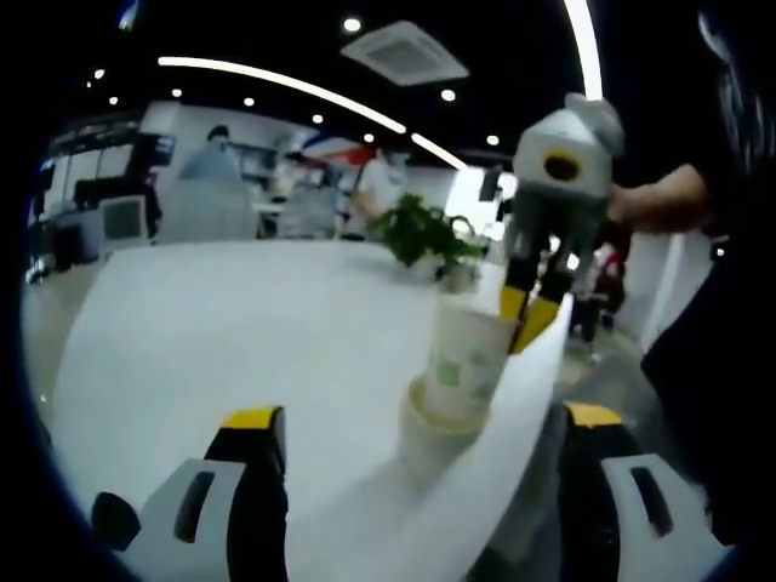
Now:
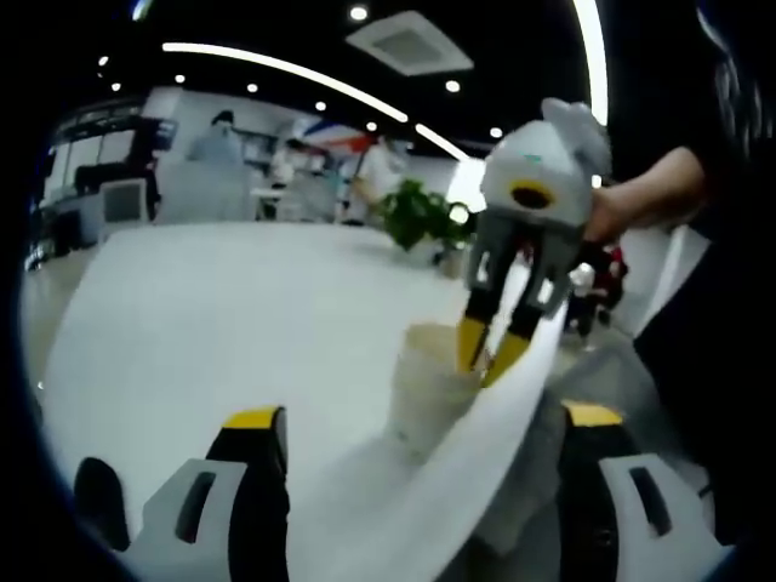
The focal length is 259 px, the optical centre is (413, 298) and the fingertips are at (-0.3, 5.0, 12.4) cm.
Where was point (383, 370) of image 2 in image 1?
[390, 393]
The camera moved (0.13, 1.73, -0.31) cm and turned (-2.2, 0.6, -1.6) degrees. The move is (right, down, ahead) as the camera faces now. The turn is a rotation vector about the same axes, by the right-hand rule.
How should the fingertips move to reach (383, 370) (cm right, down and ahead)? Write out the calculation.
In image 1: (390, 393)
Lens distortion: too large to triangulate
Depth by eye ≈ 34.0 cm
Right of the camera ≈ -4.1 cm
Down from the camera ≈ 9.8 cm
From the fingertips = (right, down, depth) - fingertips = (-4.1, 9.8, 34.0) - (-0.3, 5.0, 12.4) = (-3.8, 4.8, 21.6) cm
Would the fingertips close on that exact spot? no
